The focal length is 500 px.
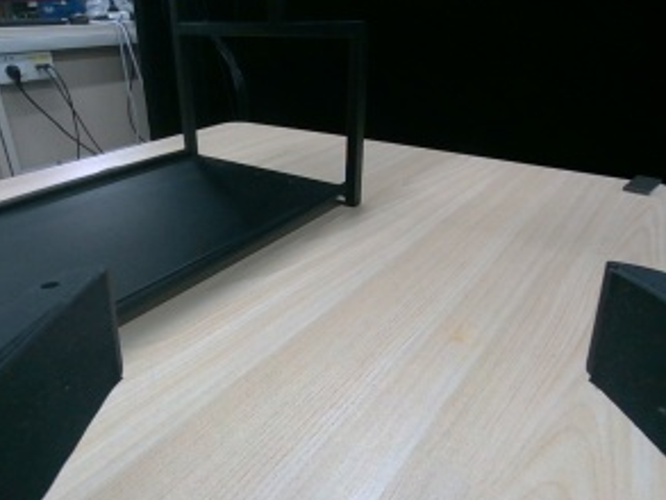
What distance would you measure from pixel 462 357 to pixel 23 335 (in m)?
0.184

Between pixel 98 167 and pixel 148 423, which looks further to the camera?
pixel 98 167

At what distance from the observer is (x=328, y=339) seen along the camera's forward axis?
0.748 ft

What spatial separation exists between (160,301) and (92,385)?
182mm

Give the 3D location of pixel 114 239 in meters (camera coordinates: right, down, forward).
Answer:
(-0.140, -0.007, 0.311)

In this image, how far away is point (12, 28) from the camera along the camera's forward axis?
146.1 cm

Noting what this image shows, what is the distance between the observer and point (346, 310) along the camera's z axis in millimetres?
250

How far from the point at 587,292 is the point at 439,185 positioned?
18.3cm

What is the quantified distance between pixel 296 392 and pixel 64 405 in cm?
13.0

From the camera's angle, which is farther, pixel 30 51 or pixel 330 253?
pixel 30 51

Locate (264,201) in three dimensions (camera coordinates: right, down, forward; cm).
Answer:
(-5.1, -3.6, 36.5)

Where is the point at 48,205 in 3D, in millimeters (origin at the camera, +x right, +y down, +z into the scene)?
(-215, -34, 364)

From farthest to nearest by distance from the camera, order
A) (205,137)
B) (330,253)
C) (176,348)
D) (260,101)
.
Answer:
(260,101) → (205,137) → (330,253) → (176,348)

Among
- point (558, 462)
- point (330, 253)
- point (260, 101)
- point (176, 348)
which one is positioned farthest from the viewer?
point (260, 101)

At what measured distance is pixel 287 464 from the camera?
165mm

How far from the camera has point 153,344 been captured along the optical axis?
22.7 cm

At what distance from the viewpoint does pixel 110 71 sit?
1.590 metres

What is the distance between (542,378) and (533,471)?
51mm

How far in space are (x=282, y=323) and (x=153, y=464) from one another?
3.63 inches

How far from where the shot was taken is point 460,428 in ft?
0.592

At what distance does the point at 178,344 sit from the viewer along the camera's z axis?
227 mm

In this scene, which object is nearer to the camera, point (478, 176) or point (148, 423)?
point (148, 423)

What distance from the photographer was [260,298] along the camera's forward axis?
10.28 inches
